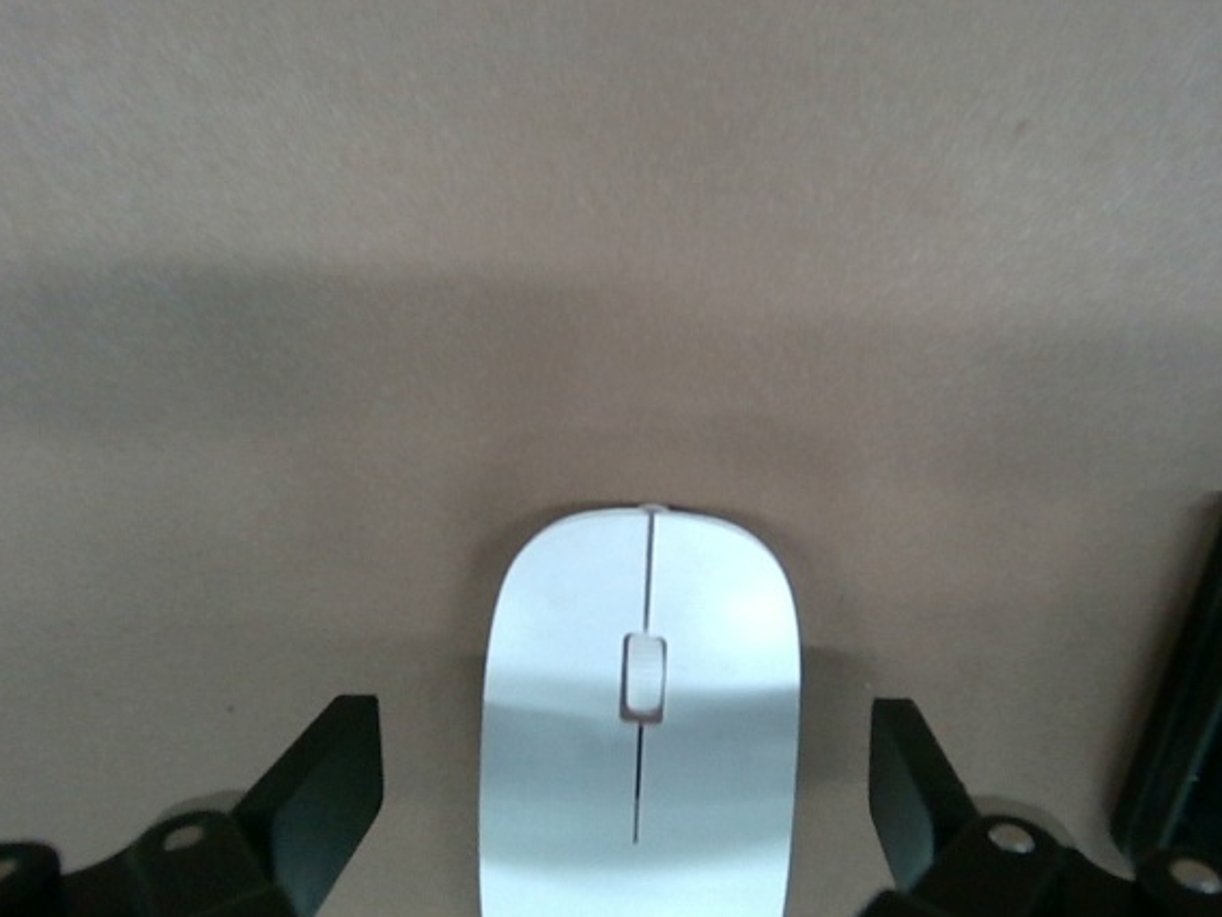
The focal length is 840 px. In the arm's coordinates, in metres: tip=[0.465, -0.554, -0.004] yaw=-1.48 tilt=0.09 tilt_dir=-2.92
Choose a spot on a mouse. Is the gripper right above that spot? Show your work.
Mouse: at (640, 722)
Spot straight below the gripper: (625, 746)
Gap right in the image ≈ 0.004 m
Gap up in the image ≈ 0.016 m
Image right, in the arm's axes = (cos(yaw), sin(yaw)) = (cos(-1.48), sin(-1.48)) = (0.091, -0.996)
Image up, in the arm's axes = (-sin(yaw), cos(yaw)) = (0.996, 0.091)
Move = gap right * image right + gap up * image up = 0.004 * (0.091, -0.996) + 0.016 * (0.996, 0.091) = (0.016, -0.003) m
Target = tip + move = (0.465, -0.554) + (0.016, -0.003) = (0.481, -0.557) m
Length of the move = sqrt(0.016^2 + (-0.003)^2) = 0.016 m
Lined up (within 0.02 m)? 0.016 < 0.02, so yes
